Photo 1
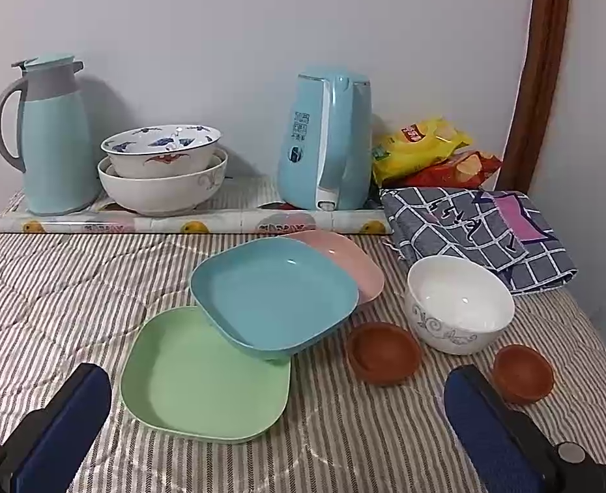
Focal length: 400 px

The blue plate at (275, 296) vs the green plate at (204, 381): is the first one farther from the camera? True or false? True
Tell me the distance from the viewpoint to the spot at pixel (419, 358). 35.7 centimeters
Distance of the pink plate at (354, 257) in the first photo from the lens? 49.5 centimeters
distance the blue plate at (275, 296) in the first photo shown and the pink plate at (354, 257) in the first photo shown 13.7 centimeters
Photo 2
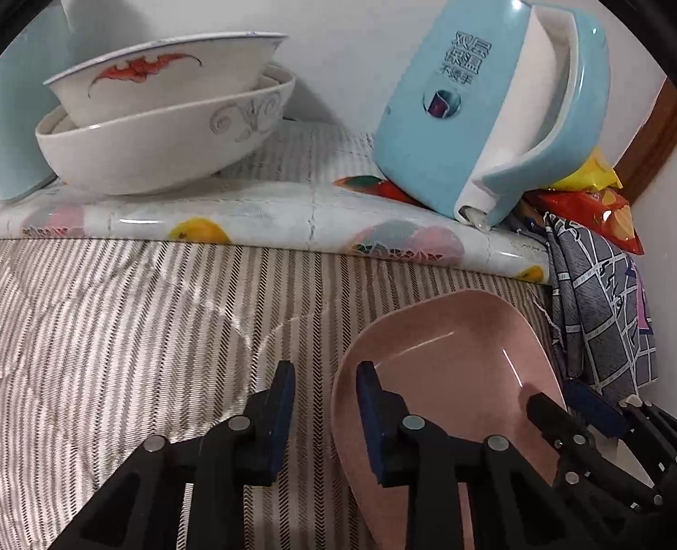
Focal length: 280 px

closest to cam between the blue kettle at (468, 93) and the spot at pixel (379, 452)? The spot at pixel (379, 452)
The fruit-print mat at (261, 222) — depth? 14.9 centimeters
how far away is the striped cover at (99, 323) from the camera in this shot 11.3 centimeters
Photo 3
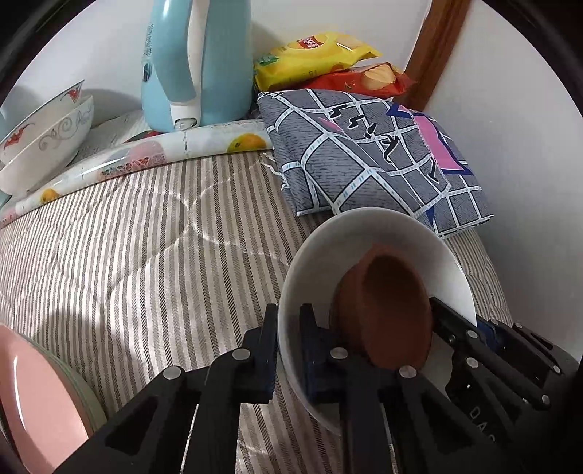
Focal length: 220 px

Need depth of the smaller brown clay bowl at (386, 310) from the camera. 11.9 centimeters
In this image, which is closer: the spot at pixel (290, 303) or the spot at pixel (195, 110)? The spot at pixel (290, 303)
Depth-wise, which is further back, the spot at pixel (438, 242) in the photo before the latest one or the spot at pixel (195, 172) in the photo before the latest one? The spot at pixel (438, 242) in the photo before the latest one
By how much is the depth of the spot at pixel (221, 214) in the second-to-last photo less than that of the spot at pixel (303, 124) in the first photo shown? 40.9 centimeters
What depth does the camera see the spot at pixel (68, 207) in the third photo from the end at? 54.6 centimeters
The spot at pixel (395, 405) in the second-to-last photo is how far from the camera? 8.8 centimeters
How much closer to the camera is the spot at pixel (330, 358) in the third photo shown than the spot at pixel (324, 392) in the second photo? 5.4 centimeters
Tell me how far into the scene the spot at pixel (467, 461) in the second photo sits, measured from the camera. 6.2 centimeters
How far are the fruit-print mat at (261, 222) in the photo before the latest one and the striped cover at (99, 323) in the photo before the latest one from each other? 11.0 centimeters
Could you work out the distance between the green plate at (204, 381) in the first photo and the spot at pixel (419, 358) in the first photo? 20.0 centimeters
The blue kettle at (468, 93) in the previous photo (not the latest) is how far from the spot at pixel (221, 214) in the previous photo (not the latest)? 17.6 centimeters
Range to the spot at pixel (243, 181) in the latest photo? 19.7 centimeters
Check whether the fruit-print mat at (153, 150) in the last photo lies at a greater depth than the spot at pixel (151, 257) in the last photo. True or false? True
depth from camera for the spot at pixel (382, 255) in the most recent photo 11.3 centimeters
